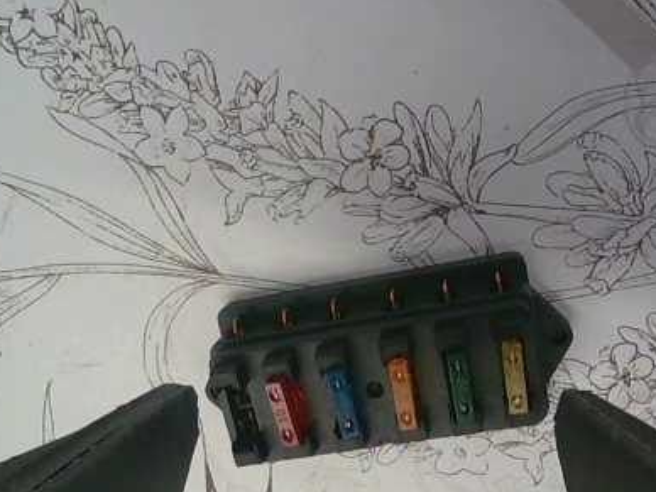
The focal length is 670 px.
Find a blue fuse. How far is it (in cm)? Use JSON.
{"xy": [349, 428], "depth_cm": 17.8}
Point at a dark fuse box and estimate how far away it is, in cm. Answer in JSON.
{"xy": [438, 352], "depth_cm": 17.7}
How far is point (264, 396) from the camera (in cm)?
18.8
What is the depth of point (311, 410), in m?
0.188
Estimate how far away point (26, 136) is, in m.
0.202
